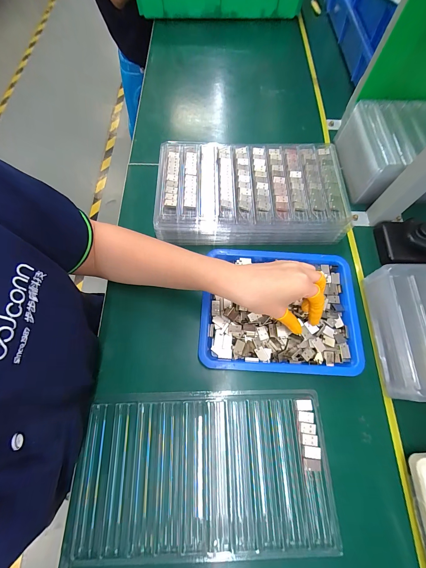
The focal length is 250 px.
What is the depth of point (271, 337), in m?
0.339
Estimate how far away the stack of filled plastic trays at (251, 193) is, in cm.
42.0
